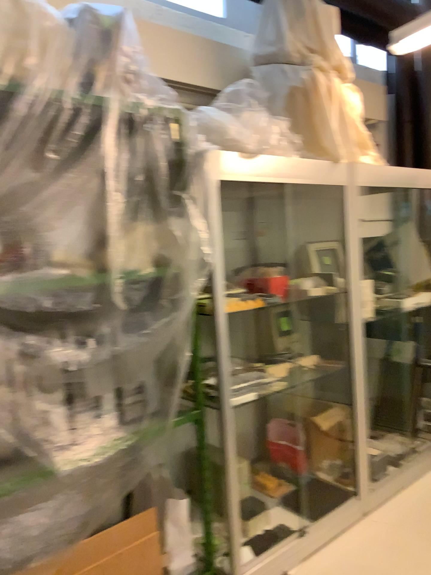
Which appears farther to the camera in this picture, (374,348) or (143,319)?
(374,348)

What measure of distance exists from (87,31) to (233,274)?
59.8 inches

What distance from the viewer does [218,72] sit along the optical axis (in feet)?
9.66

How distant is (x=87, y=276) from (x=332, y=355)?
7.87 ft

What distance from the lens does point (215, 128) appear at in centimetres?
211

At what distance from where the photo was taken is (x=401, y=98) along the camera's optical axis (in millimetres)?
4109

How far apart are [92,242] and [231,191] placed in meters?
1.37

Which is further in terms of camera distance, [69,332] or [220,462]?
[220,462]

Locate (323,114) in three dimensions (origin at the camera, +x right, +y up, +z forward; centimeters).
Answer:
(61, 94, 271)

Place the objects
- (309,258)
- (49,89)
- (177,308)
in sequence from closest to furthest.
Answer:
(49,89) < (177,308) < (309,258)

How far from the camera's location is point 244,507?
2344mm

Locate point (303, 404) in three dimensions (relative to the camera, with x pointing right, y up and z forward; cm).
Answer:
(62, -86, 334)

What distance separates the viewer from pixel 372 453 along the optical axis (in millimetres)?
3156

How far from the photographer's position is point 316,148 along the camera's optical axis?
2592 mm

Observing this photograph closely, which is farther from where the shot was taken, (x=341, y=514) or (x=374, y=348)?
(x=374, y=348)

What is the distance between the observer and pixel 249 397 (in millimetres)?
2094

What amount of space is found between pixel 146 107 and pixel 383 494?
2506 millimetres

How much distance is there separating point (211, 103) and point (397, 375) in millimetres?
2367

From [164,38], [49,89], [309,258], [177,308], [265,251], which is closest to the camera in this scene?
[49,89]

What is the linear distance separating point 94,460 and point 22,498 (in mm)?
255

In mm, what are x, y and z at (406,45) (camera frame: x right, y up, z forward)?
(1333, 1641, 3328)

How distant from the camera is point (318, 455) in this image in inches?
114

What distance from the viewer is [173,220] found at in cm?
204
